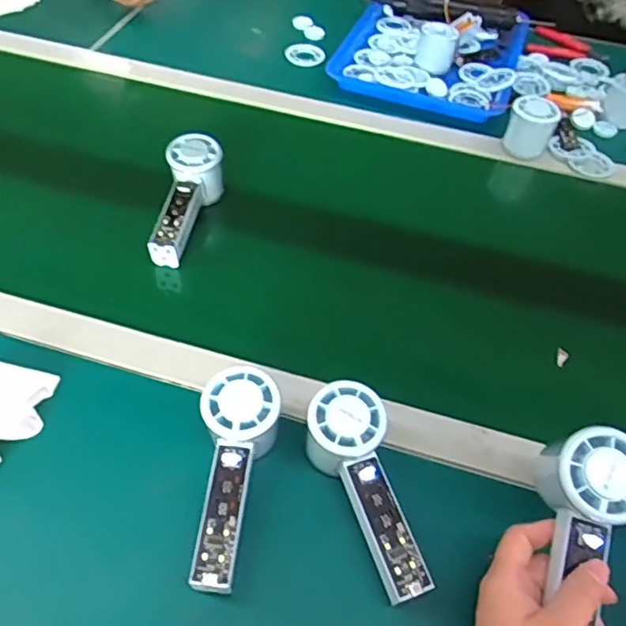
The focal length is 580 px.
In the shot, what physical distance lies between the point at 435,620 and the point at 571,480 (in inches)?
5.10

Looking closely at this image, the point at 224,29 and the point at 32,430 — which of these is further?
the point at 224,29

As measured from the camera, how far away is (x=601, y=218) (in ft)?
2.85

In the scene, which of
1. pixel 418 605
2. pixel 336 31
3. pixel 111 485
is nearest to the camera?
pixel 418 605

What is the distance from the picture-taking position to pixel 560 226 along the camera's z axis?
90.6cm

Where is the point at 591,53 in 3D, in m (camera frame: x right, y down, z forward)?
(0.453, -0.422, 0.937)

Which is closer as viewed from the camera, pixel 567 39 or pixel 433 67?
pixel 433 67

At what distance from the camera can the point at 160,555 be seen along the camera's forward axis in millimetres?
411

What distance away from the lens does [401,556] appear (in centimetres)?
39.0

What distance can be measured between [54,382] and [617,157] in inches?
29.87

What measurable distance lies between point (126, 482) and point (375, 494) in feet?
0.62

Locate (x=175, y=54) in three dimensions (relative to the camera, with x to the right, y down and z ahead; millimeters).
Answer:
(-222, -417, 931)

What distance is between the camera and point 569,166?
2.462 feet

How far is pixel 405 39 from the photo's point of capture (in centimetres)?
90.3

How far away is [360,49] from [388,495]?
2.371 ft

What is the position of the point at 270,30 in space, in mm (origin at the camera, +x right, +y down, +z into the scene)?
(-67, -451, 920)

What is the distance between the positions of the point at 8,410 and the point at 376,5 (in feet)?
2.81

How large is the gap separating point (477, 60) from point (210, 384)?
70.7 cm

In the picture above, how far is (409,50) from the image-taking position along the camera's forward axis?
2.861ft

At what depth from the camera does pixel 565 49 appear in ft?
3.14

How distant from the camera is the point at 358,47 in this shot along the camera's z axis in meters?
0.89

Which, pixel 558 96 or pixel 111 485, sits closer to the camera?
pixel 111 485

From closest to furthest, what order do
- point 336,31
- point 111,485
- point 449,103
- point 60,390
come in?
point 111,485, point 60,390, point 449,103, point 336,31
